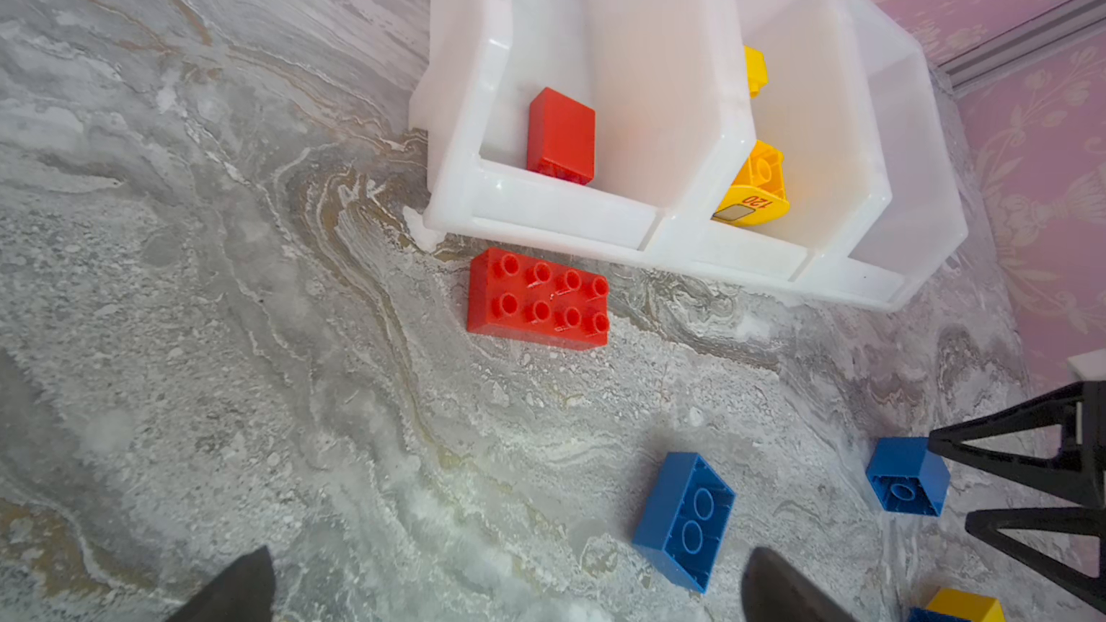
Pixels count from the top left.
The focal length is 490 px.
Operator: Would sliding the blue brick @ x=683, y=520 leftward in the image start closing the horizontal gap to the yellow brick @ x=953, y=602?
[A] yes
[B] no
Robot: B
Operator: Applying a synthetic depth-of-field filter focused right near the lens, which would lose more detail, the blue brick @ x=683, y=520 or the yellow brick @ x=953, y=602?
[A] the blue brick
[B] the yellow brick
Robot: B
Operator: If the robot shifts sideways to the camera's left, does it go away from or toward the yellow brick @ x=953, y=602?
[A] toward
[B] away from
Robot: B
